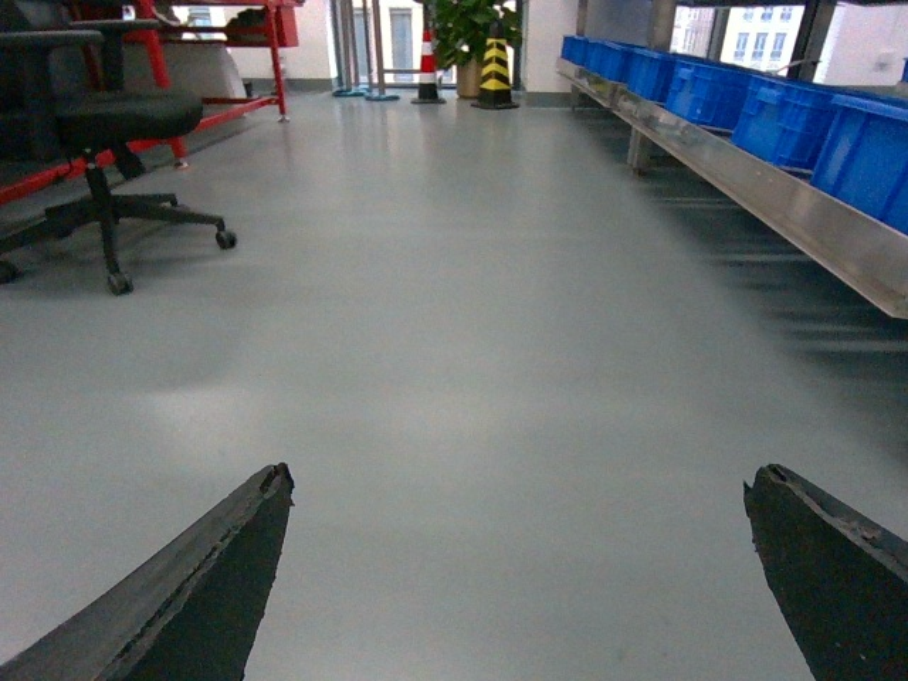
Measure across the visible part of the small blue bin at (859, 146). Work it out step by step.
True span ≈ 18.7 cm
Opposite edges: (859, 98), (859, 209)
Apparent span = 209 - 98 = 111 px
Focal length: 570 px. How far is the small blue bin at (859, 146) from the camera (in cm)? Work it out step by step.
Depth = focal length × true span / apparent span = 570 × 18.7 / 111 = 96.0 cm
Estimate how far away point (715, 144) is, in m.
1.416
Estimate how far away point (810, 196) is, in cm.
102.5
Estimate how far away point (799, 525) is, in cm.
8.4
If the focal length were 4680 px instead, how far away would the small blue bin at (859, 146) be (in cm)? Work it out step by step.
Depth = focal length × true span / apparent span = 4680 × 18.7 / 111 = 788.4 cm
